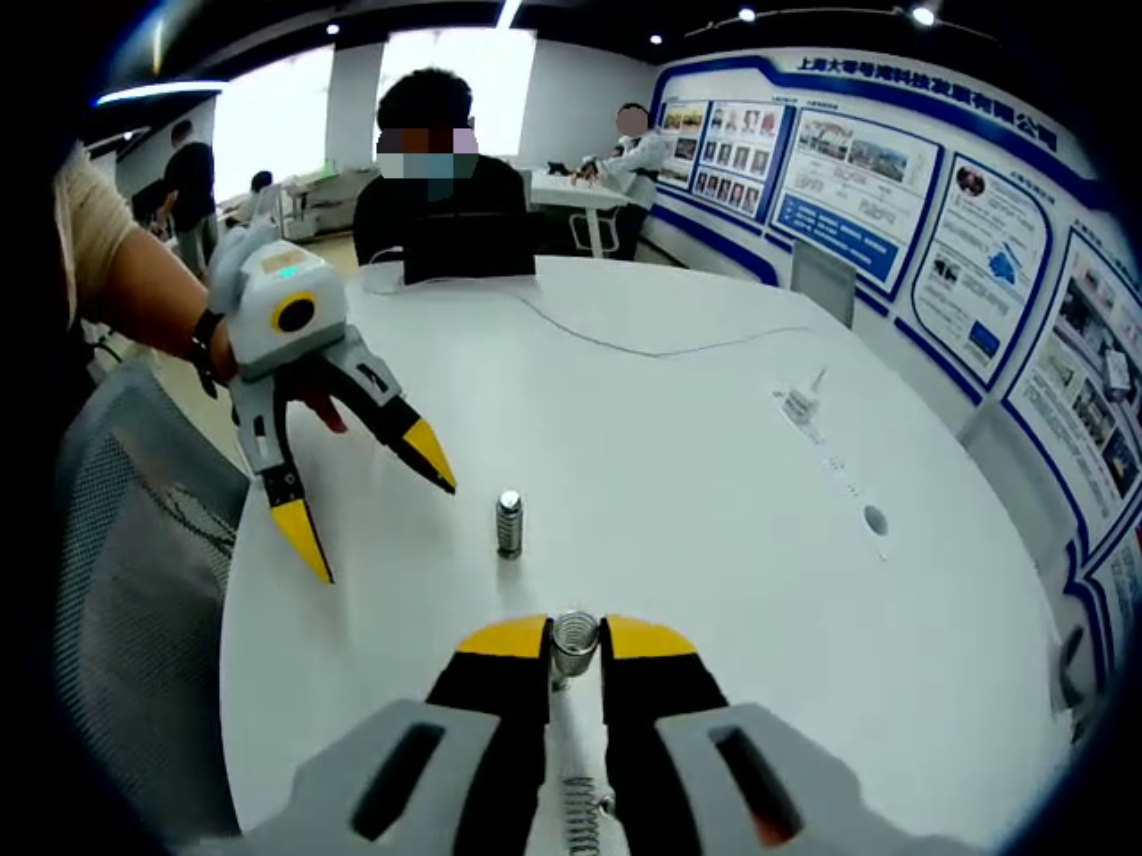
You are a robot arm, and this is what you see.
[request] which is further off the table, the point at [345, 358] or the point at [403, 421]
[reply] the point at [345, 358]
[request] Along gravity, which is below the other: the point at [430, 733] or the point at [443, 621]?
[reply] the point at [443, 621]
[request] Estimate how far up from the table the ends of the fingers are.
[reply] ~9.7 centimetres
